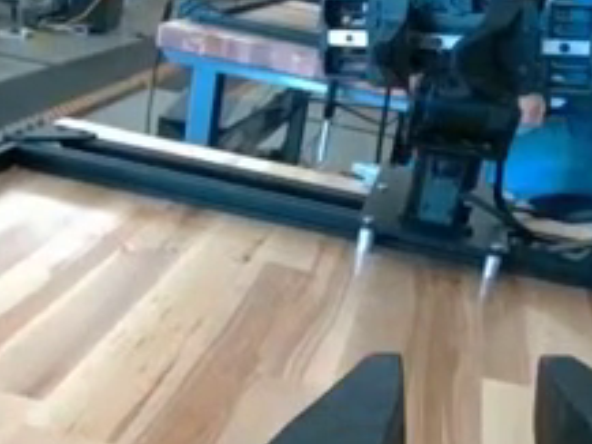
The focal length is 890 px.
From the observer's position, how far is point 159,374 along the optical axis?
50.8 centimetres

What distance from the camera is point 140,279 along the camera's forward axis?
62.9cm

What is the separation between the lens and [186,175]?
830 mm

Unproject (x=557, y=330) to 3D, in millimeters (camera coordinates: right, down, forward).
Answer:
(197, 82, 645)

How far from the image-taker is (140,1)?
428.9 cm

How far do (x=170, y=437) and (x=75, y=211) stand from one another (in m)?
0.33

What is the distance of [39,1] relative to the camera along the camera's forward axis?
4.35 m

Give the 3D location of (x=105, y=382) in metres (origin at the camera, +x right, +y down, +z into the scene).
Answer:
(-0.101, 0.087, 0.491)

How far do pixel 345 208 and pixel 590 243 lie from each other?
224 mm

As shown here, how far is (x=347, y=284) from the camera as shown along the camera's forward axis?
67.4 cm

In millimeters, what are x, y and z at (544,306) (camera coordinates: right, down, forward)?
(200, 68, 689)

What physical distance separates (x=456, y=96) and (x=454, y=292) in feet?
0.54

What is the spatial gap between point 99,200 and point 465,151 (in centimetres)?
31.1

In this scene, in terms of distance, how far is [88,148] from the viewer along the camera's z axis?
881 mm

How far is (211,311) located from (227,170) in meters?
0.29

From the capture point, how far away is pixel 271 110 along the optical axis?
235.2 centimetres

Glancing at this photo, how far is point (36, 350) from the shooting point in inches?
20.26
